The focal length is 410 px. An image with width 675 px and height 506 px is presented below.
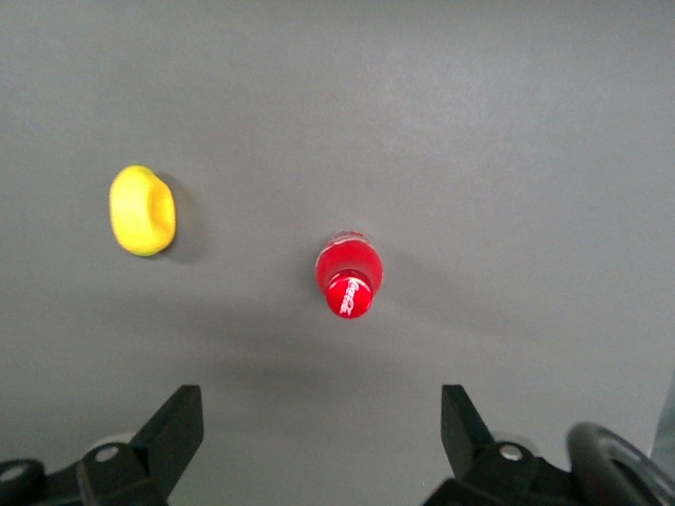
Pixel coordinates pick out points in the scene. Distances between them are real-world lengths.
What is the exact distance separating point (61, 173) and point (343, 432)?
1.286 feet

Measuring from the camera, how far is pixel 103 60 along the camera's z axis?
1.266ft

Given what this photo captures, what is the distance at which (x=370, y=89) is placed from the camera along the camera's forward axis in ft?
1.28

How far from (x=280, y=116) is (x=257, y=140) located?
32 millimetres

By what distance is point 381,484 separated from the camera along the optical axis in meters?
0.44

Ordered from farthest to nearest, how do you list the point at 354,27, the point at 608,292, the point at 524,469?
1. the point at 608,292
2. the point at 354,27
3. the point at 524,469

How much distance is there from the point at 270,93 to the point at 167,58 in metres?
0.10

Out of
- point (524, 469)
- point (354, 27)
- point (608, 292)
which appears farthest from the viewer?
point (608, 292)

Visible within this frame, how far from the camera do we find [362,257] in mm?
271

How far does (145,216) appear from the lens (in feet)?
1.17

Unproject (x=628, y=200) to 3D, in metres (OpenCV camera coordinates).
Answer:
(0.288, -0.053, 0.405)

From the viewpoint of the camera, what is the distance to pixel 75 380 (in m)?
0.43

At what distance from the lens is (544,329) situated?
422mm

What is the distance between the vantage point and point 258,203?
0.40 metres

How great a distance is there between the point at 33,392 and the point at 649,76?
2.310ft

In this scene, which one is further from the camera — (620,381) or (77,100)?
(620,381)

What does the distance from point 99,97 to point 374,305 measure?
0.34 m

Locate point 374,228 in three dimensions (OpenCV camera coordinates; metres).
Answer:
(0.032, -0.025, 0.407)

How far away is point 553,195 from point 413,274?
160mm

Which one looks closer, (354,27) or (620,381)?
(354,27)

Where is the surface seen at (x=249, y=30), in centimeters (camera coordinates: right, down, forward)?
(-8.8, -21.3, 38.3)

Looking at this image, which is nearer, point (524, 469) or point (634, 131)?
point (524, 469)

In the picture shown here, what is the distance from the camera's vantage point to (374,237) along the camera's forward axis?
40.8 centimetres
